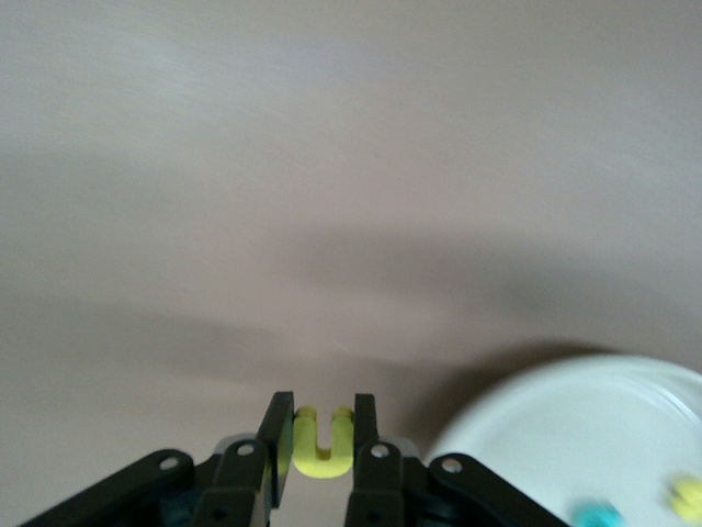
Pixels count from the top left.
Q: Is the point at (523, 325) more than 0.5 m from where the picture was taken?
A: No
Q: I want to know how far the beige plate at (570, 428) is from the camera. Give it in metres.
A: Roughly 0.240 m
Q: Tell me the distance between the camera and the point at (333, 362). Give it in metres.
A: Roughly 0.234 m
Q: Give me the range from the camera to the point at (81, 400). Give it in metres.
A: Roughly 0.238 m
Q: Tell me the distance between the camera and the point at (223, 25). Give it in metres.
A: Roughly 0.197 m
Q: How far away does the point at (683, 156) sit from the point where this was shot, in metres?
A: Roughly 0.211 m
